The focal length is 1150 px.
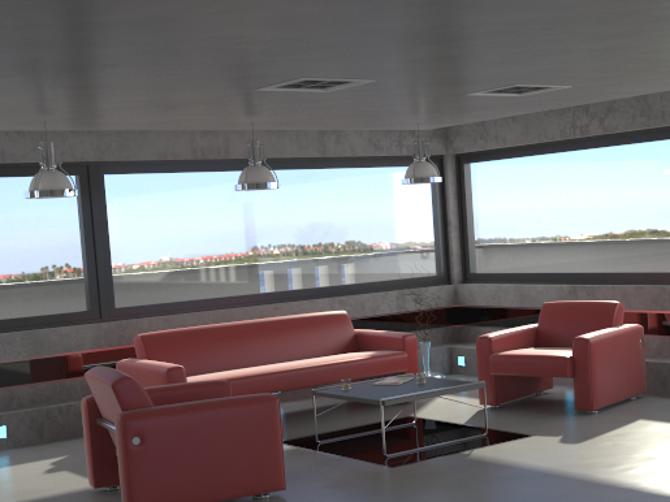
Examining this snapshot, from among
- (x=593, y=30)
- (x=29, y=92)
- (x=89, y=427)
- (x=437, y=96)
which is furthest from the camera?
(x=437, y=96)

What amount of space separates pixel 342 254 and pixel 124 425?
19.0 ft

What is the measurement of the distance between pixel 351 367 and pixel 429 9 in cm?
569

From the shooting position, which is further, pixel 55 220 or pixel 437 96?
pixel 55 220

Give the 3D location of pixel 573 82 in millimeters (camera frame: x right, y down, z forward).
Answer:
(1706, -1205, 8239)

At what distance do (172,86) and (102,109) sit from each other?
1252 millimetres

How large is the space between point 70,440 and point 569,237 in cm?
537

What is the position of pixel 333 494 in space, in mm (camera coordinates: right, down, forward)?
(-9, 1574, 7389)

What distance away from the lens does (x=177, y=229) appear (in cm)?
1151

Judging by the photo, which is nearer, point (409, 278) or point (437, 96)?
point (437, 96)

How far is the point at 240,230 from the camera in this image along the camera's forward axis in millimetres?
11890

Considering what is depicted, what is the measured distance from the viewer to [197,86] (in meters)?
7.32

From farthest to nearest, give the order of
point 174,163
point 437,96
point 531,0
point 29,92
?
point 174,163, point 437,96, point 29,92, point 531,0

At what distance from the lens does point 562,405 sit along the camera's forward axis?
10.2 meters

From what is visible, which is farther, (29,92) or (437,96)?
(437,96)

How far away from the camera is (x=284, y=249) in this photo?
479 inches

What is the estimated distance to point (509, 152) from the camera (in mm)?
12562

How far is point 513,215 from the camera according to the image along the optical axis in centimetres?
1265

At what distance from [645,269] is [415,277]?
2.91 m

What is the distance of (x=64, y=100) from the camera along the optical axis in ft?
25.2

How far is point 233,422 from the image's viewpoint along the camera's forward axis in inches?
288

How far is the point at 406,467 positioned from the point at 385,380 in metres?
1.47

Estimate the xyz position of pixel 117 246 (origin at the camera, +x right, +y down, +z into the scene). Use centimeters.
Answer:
(-205, -4, 1116)
